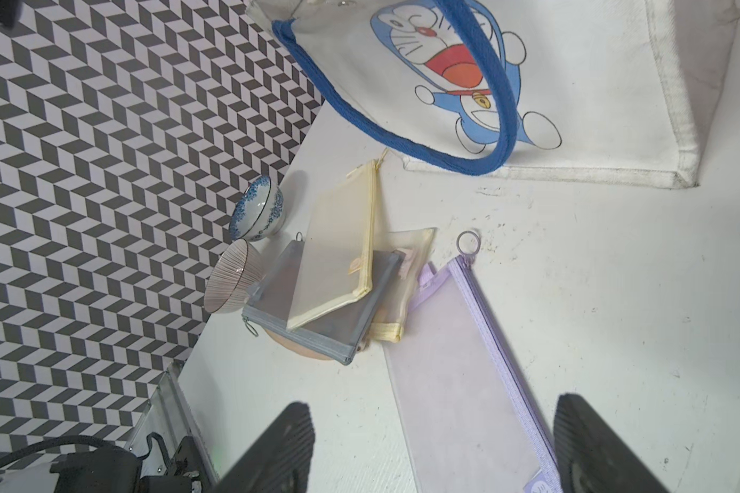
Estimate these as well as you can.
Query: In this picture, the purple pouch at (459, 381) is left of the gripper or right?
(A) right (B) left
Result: (A) right
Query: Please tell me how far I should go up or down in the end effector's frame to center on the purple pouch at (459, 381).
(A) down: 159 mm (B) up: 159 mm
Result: (A) down: 159 mm
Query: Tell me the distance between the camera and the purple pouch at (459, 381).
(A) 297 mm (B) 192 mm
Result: (A) 297 mm
